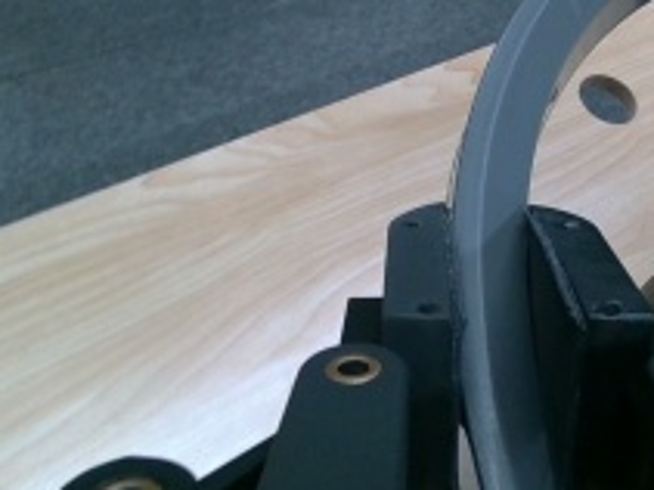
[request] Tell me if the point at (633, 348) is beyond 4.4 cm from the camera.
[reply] Yes.
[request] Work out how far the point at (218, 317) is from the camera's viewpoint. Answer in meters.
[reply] 0.395
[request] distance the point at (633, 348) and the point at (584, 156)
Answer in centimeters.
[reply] 44.0
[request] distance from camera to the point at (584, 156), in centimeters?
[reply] 47.4
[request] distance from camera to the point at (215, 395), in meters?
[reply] 0.374
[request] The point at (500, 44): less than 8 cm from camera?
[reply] No.
